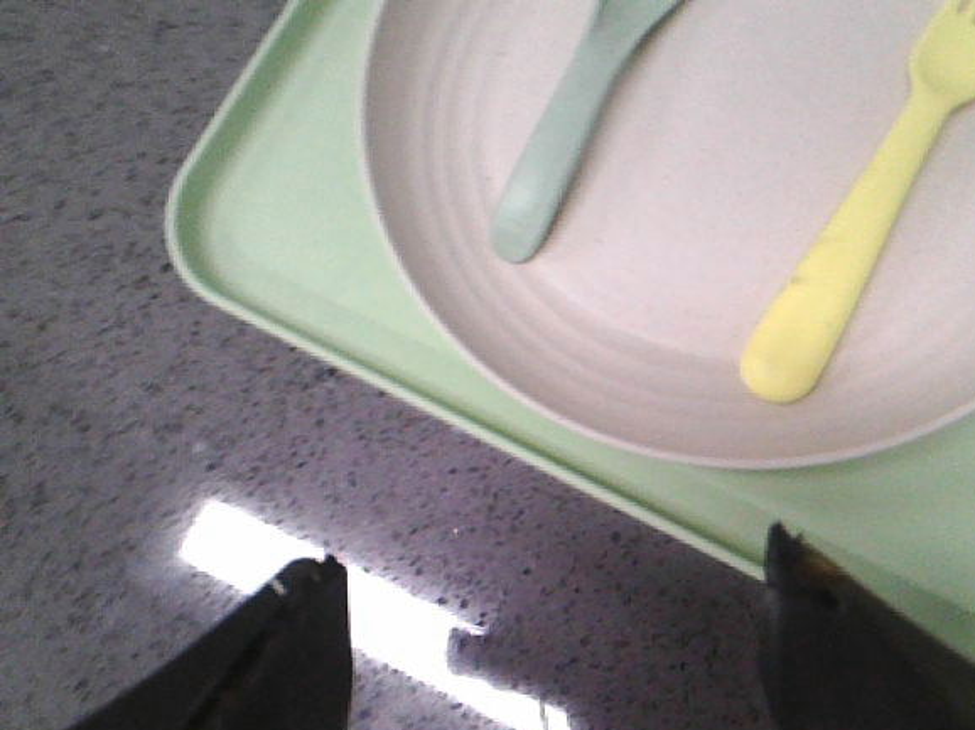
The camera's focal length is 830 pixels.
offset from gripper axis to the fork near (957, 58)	Right by 0.129 m, up by 0.075 m
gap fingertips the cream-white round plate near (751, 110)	0.207 m
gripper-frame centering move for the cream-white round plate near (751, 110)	Right by 0.066 m, up by 0.059 m
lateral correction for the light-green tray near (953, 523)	Right
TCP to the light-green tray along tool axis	0.113 m
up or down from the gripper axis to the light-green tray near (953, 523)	Down
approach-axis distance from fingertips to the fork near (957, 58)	0.187 m
